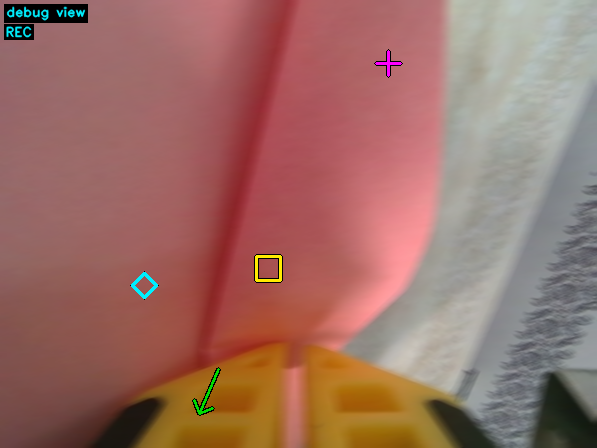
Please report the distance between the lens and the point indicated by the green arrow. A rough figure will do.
59 mm
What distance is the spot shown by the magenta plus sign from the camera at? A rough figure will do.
80 mm
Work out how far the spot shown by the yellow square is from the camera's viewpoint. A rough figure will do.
84 mm
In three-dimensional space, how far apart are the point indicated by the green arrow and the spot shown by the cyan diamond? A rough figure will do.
25 mm
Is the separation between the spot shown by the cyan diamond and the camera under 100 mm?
yes
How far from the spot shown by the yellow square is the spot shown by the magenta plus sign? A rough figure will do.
53 mm
